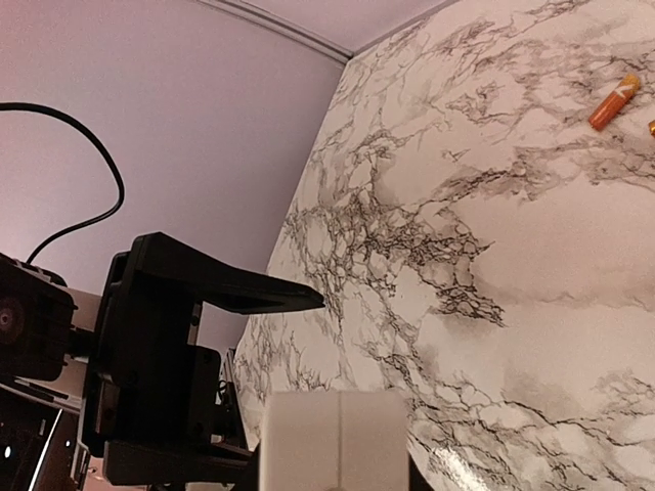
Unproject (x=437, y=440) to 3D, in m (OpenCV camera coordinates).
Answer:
(0.079, 0.132, 0.202)

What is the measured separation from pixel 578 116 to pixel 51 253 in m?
0.874

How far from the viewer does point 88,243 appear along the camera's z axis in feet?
2.103

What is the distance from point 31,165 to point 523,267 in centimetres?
84.4

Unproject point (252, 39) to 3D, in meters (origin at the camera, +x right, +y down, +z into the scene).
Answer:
(-0.144, -0.436, 0.662)

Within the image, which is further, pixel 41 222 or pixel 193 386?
pixel 41 222

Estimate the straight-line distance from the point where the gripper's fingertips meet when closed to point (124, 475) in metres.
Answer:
0.088

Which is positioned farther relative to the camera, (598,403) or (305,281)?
(305,281)

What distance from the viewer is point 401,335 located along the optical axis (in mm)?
277

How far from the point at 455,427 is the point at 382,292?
151 mm

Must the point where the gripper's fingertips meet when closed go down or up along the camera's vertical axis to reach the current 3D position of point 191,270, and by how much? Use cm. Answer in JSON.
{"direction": "up", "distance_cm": 4.0}

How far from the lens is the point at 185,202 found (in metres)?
0.691

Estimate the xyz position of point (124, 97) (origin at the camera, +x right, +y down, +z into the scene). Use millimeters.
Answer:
(-399, -298, 606)

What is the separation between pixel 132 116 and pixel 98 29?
0.224 m

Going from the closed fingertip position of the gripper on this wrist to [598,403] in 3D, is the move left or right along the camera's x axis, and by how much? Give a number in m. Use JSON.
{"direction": "right", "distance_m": 0.131}

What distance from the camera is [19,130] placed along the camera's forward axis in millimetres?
537

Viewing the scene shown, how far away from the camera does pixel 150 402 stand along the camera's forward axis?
0.142 meters

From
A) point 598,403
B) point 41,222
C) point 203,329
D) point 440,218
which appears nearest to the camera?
point 598,403

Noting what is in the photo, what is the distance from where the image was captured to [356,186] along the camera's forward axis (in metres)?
0.442

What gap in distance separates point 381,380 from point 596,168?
0.228 m

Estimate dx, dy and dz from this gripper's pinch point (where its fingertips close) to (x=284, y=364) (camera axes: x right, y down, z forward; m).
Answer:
(-0.052, 0.121, 0.385)

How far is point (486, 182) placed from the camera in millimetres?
240

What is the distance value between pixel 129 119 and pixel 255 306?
2.118ft

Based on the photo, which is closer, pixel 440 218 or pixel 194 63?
pixel 440 218

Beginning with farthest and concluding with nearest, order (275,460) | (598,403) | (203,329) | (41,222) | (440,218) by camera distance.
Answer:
(203,329) > (41,222) > (440,218) > (598,403) > (275,460)

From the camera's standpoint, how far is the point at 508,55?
243 millimetres

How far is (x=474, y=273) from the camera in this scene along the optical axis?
227mm
